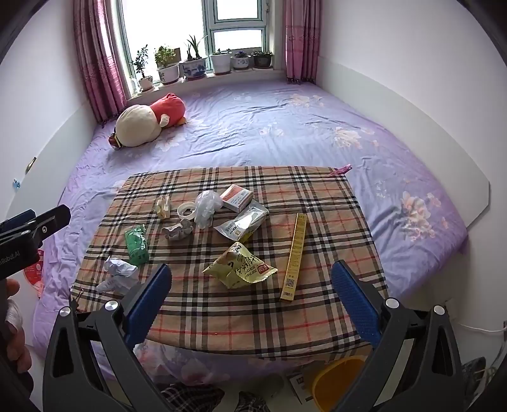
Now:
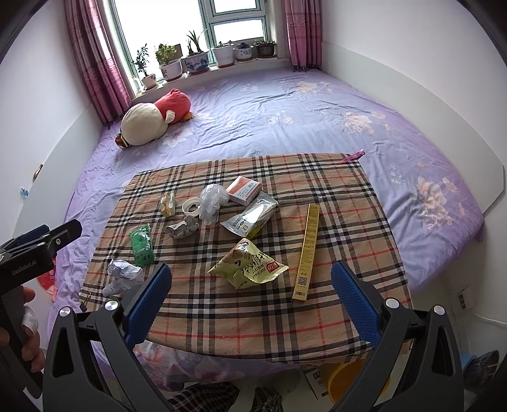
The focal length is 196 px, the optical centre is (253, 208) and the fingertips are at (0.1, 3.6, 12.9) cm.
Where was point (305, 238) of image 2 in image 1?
[292, 244]
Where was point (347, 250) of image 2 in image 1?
[331, 256]
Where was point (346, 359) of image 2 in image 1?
[331, 356]
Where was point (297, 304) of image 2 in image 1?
[284, 303]
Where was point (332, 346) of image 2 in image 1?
[317, 343]
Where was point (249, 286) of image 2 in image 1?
[241, 286]
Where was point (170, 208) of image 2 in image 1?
[166, 210]
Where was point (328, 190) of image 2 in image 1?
[315, 201]
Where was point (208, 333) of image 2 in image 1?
[201, 330]
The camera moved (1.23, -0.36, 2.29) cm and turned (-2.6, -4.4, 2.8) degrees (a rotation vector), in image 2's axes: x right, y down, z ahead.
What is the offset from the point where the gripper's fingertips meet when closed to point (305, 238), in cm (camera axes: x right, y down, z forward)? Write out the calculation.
Same point in image 1: (292, 244)
Lens distortion: small
Corrected for the turn = (292, 244) rotated by (2.6, 4.4, -2.8) degrees = (309, 233)
Parallax in y = 233 − 238 = -5 px, too small to triangulate
Depth ≈ 26.7 cm
Right of the camera ≈ 7.4 cm
Down from the camera ≈ 4.3 cm
From the fingertips = (right, down, depth) − fingertips = (7.4, 4.3, 26.7) − (0.1, 3.6, 12.9) = (7.3, 0.7, 13.8) cm
Between the fingers? no
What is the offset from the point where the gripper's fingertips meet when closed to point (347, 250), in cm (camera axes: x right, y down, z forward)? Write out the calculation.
Same point in image 1: (331, 256)
Lens distortion: too large to triangulate
Depth ≈ 25.8 cm
Right of the camera ≈ 13.8 cm
Down from the camera ≈ 6.1 cm
From the fingertips = (right, down, depth) − fingertips = (13.8, 6.1, 25.8) − (0.1, 3.6, 12.9) = (13.7, 2.5, 12.9) cm
Between the fingers? no
